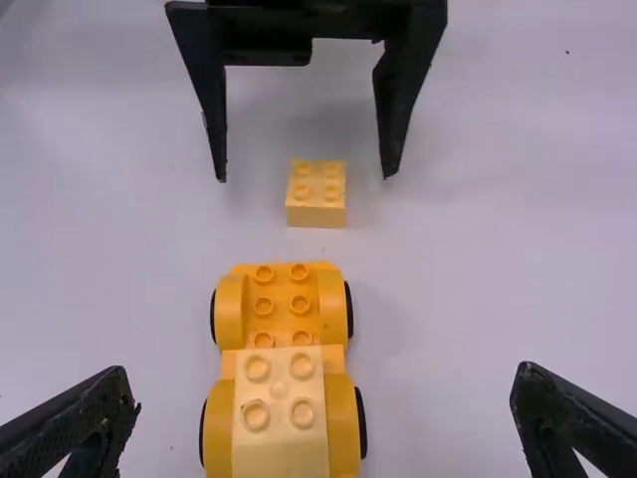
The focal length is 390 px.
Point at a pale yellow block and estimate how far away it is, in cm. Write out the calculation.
Position in the image: (315, 199)
Edge pixels: (315, 226), (317, 160)
Size in the image = √((317 − 315)² + (226 − 160)²) = 66 px
Actual size ≈ 3.7 cm
Distance from the camera = focal length × actual size ÷ size in the image = 390 × 3.7 ÷ 66 = 21.9 cm
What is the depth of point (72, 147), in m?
0.258
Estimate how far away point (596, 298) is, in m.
0.197
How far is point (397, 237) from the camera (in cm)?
21.8
